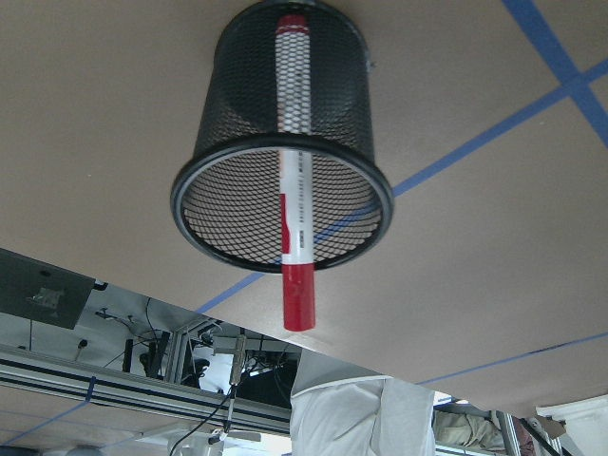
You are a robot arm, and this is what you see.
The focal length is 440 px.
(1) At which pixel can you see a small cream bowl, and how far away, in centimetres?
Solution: I'd need a view that shows the small cream bowl, and this one doesn't.
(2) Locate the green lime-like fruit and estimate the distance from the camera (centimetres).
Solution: I can't spot any green lime-like fruit.
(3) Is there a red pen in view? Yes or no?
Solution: yes
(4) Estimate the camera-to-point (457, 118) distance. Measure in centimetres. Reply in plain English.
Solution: That's 27.6 centimeters.
